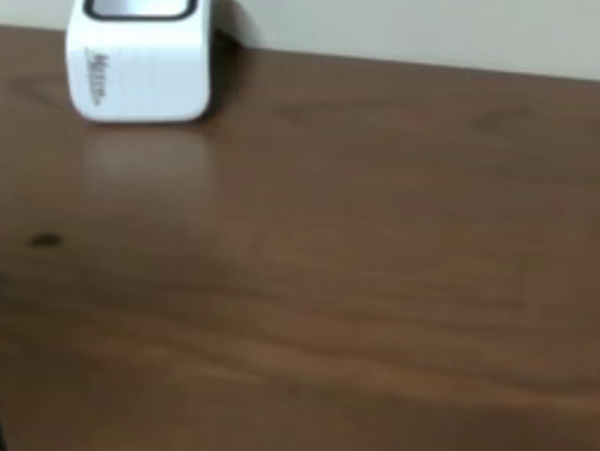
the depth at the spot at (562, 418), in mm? Somewhere near 307 millimeters.
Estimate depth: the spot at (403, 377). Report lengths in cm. It's 32.9 centimeters away.
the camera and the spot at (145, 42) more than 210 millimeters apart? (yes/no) Yes
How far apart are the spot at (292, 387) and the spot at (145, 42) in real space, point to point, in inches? Estimated: 9.7 inches.
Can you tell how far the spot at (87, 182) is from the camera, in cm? Maybe 45.7 centimeters.
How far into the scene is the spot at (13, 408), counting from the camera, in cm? 32.3 centimeters from the camera.
